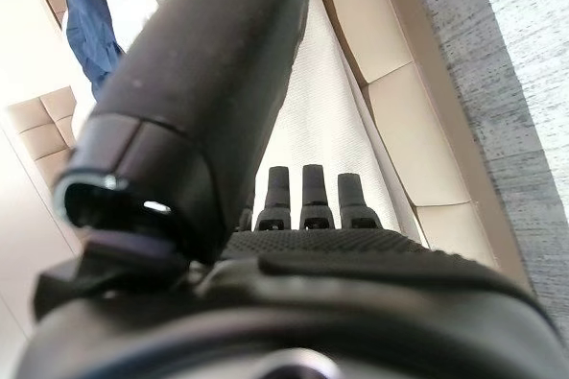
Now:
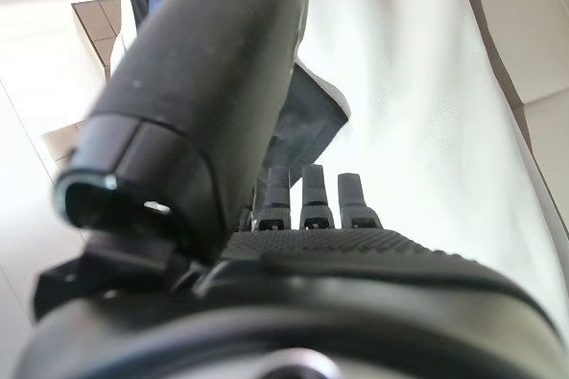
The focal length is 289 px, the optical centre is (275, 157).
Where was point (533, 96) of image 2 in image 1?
[373, 76]
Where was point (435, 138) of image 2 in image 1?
[287, 109]
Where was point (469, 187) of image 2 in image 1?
[315, 150]
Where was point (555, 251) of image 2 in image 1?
[391, 205]
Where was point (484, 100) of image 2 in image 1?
[329, 79]
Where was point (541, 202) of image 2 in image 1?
[381, 165]
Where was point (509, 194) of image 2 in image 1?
[349, 156]
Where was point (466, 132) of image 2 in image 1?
[313, 105]
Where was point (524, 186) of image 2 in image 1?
[363, 151]
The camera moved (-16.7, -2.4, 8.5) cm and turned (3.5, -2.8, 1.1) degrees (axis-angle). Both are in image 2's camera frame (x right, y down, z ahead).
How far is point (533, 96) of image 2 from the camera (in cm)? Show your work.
Same point in image 1: (373, 76)
Lens distortion: small
Corrected for the turn = (373, 76) rotated by (-3.5, 2.8, -1.1) degrees = (386, 91)
Parallax in x = 386 - 533 = -147 px
Pixels from centre = 386 - 275 = 111 px
Depth = (focal length × move right - pixels from centre × move ahead) / parallax = (289 × (-16.7) - 111 × 8.5) / (-147) = (-4826.3 - 943.5) / (-147) = -5769.8 / (-147) = 39.3 cm
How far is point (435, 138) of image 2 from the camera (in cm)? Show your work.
Same point in image 1: (287, 109)
Lens distortion: small
Corrected for the turn = (287, 109) rotated by (-3.5, 2.8, -1.1) degrees = (300, 127)
Parallax in x = 300 - 435 = -135 px
Pixels from centre = 300 - 275 = 25 px
Depth = (focal length × move right - pixels from centre × move ahead) / parallax = (289 × (-16.7) - 25 × 8.5) / (-135) = (-4826.3 - 212.5) / (-135) = -5038.8 / (-135) = 37.3 cm
